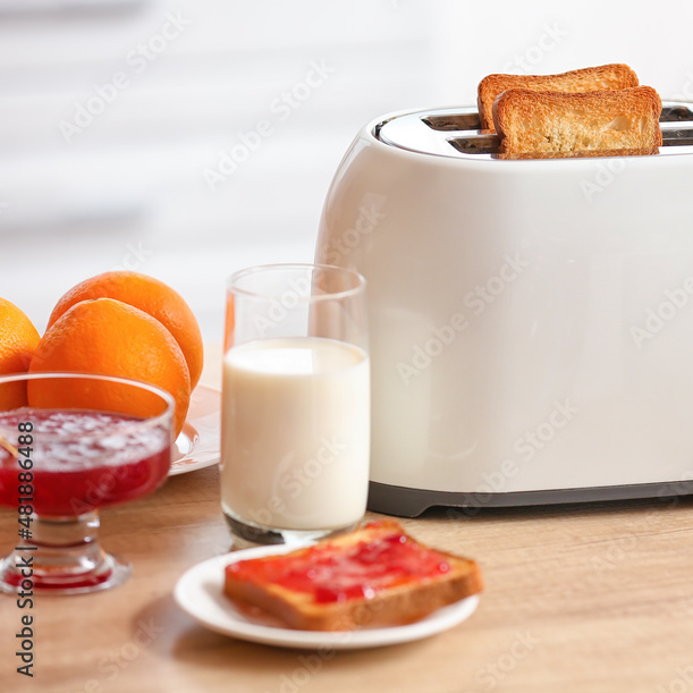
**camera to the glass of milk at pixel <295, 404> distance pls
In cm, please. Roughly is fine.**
81

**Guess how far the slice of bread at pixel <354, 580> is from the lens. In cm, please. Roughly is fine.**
77

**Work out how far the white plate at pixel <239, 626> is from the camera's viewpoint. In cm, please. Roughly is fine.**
76

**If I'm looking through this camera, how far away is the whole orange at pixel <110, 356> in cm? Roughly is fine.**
87

